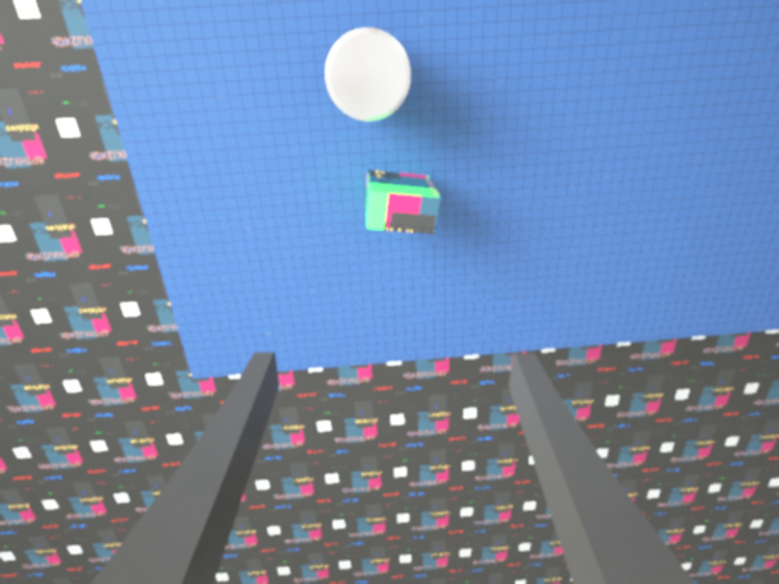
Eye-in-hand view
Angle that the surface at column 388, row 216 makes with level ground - 0°
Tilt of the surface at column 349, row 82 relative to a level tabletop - 0°
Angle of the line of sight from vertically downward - 27°
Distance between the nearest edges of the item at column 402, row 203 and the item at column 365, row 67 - 6.7 centimetres
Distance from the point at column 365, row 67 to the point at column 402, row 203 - 12.9 centimetres
